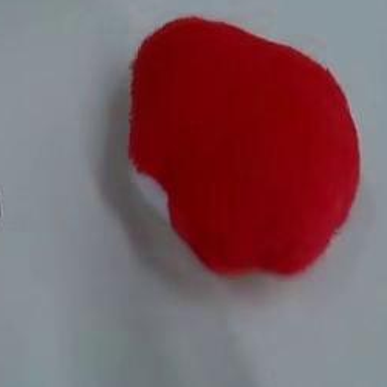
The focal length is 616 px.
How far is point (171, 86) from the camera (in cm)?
16.3
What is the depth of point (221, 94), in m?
0.161
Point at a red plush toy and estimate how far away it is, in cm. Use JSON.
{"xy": [248, 146], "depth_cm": 15.4}
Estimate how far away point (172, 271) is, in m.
0.169
